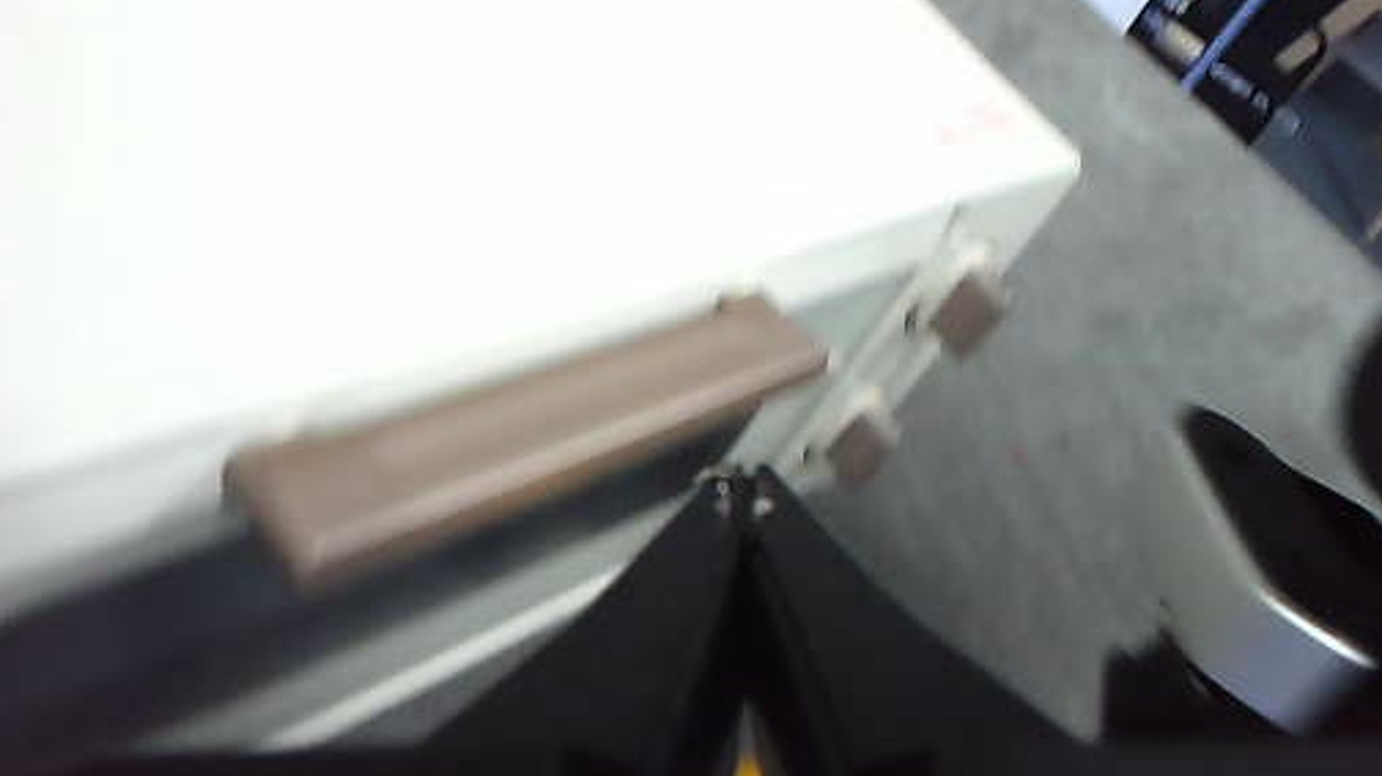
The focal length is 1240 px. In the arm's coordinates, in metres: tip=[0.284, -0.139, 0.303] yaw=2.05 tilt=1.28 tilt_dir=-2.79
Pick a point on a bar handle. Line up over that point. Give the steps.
Bar handle: at (533, 434)
Where the gripper would land: below the image
Offset right in the image ≈ -0.008 m
Offset up in the image ≈ 0.095 m
Image right, in the arm's axes = (cos(yaw), sin(yaw)) = (cos(2.05), sin(2.05)) = (-0.461, 0.887)
Image up, in the arm's axes = (-sin(yaw), cos(yaw)) = (-0.887, -0.461)
Move = offset right * image right + offset up * image up = -0.008 * (-0.461, 0.887) + 0.095 * (-0.887, -0.461) = (-0.081, -0.051) m
Target = tip + move = (0.284, -0.139) + (-0.081, -0.051) = (0.203, -0.190) m
Distance to move = sqrt((-0.081)^2 + (-0.051)^2) = 0.096 m
Lined up before the move (within 0.02 m)? 0.096 >= 0.02, so no
